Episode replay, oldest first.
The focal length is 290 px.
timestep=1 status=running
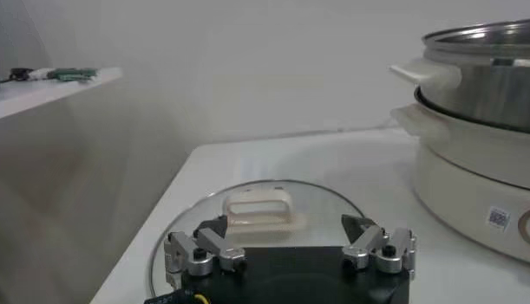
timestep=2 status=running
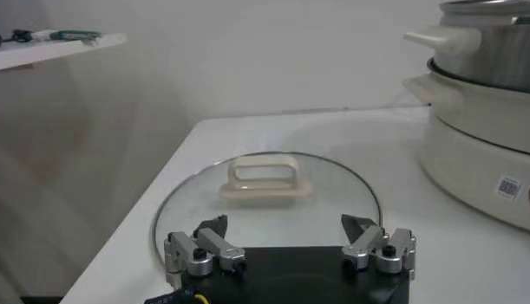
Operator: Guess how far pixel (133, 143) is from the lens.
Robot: Around 29.5 inches.
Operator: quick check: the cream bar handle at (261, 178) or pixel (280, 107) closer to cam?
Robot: The cream bar handle at (261, 178).
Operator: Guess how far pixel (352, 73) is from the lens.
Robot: Around 24.9 inches.
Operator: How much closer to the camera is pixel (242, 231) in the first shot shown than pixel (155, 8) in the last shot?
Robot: 9.9 inches.
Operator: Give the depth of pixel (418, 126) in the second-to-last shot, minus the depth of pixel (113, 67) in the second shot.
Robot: -13.6 inches.
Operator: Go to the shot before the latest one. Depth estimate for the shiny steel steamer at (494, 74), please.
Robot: Around 9.8 inches.
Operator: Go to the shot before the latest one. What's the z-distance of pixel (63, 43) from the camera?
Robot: Around 25.2 inches.
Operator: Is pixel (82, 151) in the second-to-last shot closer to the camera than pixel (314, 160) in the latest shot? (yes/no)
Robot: No.
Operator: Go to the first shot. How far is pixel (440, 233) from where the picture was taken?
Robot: Around 13.5 inches.
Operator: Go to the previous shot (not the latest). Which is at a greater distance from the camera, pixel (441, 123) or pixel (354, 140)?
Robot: Pixel (354, 140).
